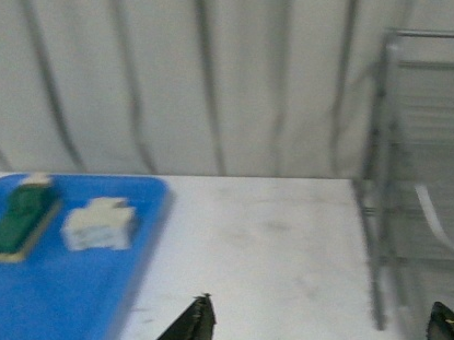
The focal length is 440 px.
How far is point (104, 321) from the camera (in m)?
0.43
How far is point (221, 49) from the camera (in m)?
0.54
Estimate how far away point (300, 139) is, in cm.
62.6
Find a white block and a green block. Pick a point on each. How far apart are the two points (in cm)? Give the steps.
White block: at (97, 225), depth ~ 54.3 cm
Green block: at (20, 221), depth ~ 56.3 cm
Gap in the image plane ~ 11.0 cm
Depth gap = 56.3 - 54.3 = 2.0 cm
Straight-line distance = sqrt(gap in the image plane**2 + depth gap**2) = sqrt(11.0**2 + 2.0**2) = 11.2 cm
